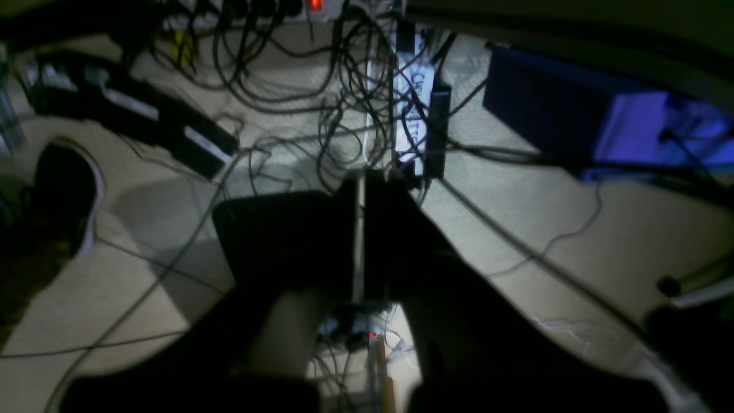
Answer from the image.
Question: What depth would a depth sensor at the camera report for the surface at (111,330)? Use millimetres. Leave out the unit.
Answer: 948

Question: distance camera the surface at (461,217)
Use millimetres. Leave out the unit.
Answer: 898

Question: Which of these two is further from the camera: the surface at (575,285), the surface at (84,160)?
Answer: surface at (575,285)

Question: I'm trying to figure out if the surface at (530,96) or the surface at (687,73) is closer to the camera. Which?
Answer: surface at (687,73)

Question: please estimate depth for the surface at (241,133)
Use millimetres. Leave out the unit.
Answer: 668

